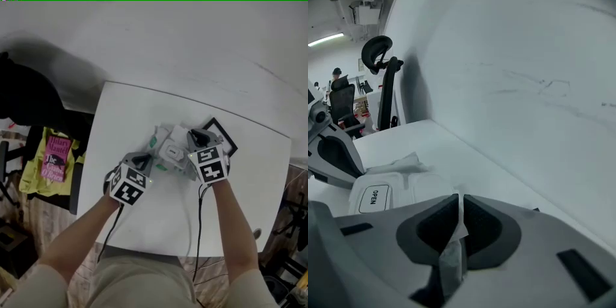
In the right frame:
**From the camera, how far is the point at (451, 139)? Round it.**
27cm

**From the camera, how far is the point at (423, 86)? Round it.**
34cm

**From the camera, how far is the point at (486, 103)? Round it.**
18cm

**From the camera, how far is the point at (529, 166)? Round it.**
16cm

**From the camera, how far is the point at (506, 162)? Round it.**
19cm

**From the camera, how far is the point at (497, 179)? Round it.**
18cm

